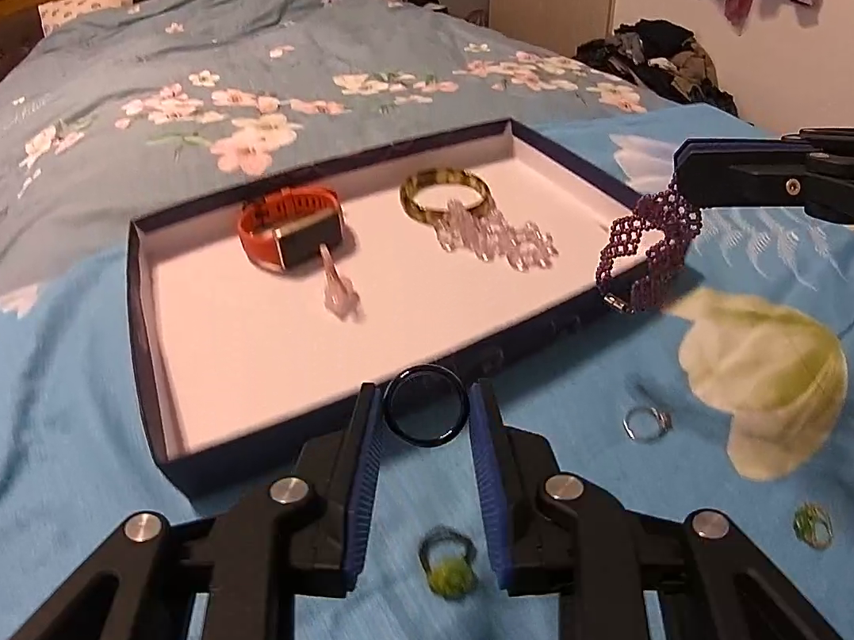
Horizontal centring requires the orange smartwatch to move toward the right.
The move from the pink charm at (340, 295) to the orange smartwatch at (283, 231) in camera left/right, up/down and forward/back is 0.034 m left, 0.035 m up and 0.009 m forward.
